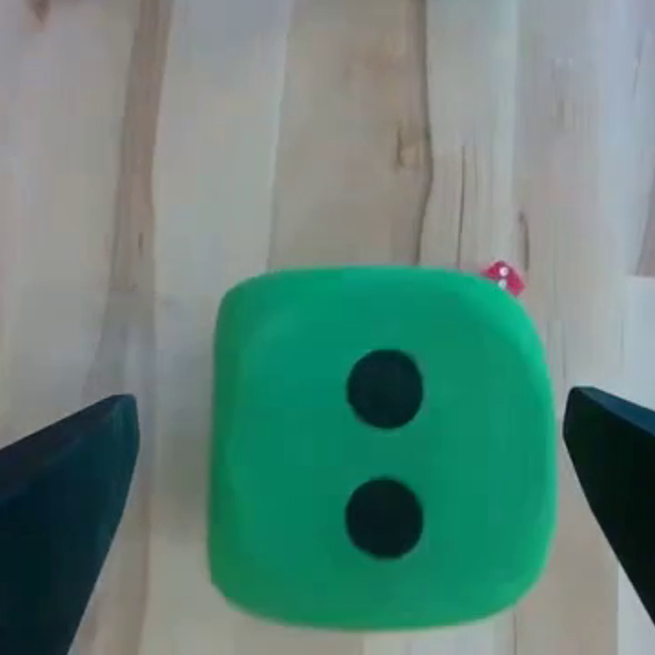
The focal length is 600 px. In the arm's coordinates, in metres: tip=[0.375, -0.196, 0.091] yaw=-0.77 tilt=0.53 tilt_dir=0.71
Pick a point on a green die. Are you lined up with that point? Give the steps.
Green die: at (382, 508)
Where the gripper would land: (354, 425)
Gap right in the image ~ 0.005 m
Gap up in the image ~ -0.017 m
Image right, in the arm's axes = (cos(yaw), sin(yaw)) = (cos(-0.77), sin(-0.77)) = (0.718, -0.696)
Image up, in the arm's axes = (-sin(yaw), cos(yaw)) = (0.696, 0.718)
Move = gap right * image right + gap up * image up = 0.005 * (0.718, -0.696) + (-0.017) * (0.696, 0.718) = (-0.008, -0.016) m
Target = tip + move = (0.375, -0.196) + (-0.008, -0.016) = (0.367, -0.212) m
Length of the move = sqrt((-0.008)**2 + (-0.016)**2) = 0.018 m
Lined up (within 0.02 m)? 0.018 < 0.02, so yes
